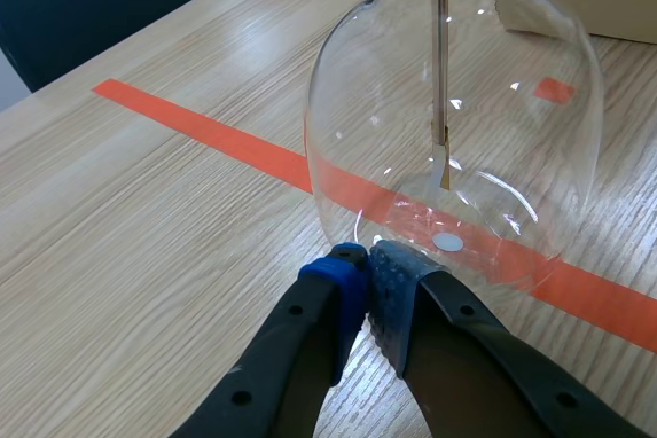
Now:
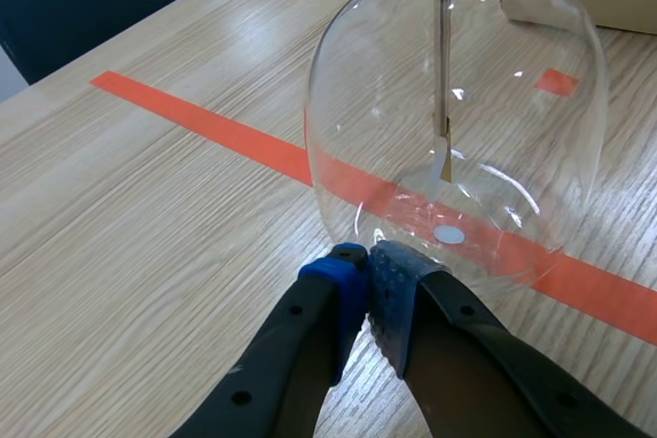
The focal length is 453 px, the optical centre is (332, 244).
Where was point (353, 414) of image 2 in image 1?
[353, 420]
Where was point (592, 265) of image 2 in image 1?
[589, 272]
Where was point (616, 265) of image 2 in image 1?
[613, 272]
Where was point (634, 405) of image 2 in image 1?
[633, 410]
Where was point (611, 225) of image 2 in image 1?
[609, 232]
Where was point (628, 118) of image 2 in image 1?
[625, 126]
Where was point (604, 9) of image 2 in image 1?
[601, 19]
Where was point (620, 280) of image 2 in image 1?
[618, 287]
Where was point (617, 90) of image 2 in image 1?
[614, 98]
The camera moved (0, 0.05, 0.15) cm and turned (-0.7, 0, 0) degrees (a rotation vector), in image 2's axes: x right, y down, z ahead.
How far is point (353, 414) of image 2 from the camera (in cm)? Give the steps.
Same point in image 1: (353, 420)
Lens distortion: small
With the camera's turn undone = (353, 420) rotated by (0.7, 0, 0) degrees = (353, 414)
Shift in x = 353 - 353 = 0 px, too small to triangulate
Estimated depth ~ 14.6 cm
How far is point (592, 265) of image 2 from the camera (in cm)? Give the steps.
Same point in image 1: (589, 272)
Lens distortion: small
With the camera's turn undone = (589, 272) rotated by (0.7, 0, 0) degrees = (589, 266)
Shift in x = 589 - 592 = -3 px, too small to triangulate
Estimated depth ~ 16.2 cm
